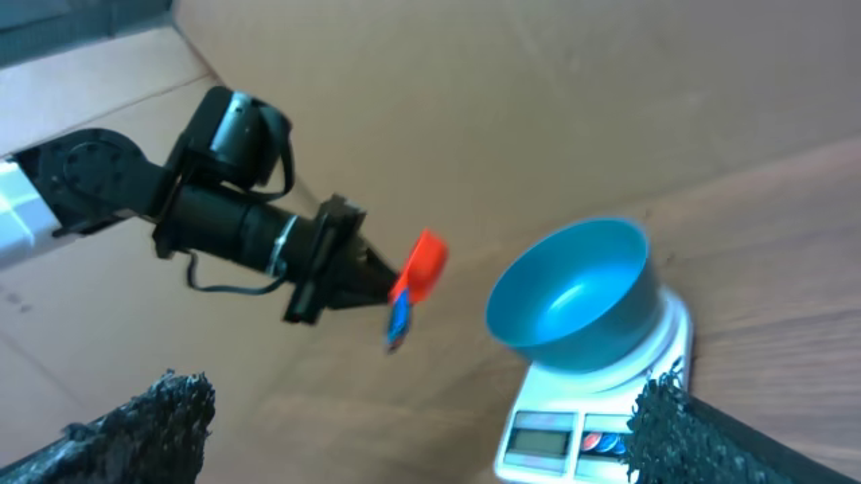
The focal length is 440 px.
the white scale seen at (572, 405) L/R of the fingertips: right
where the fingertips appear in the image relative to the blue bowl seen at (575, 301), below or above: below
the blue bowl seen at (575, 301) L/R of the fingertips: right
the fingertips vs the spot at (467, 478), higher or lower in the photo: higher
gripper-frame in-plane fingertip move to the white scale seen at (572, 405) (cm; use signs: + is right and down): [12.7, 22.1]
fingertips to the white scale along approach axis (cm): 21.8
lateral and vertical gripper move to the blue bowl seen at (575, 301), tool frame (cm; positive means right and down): [15.4, 18.0]
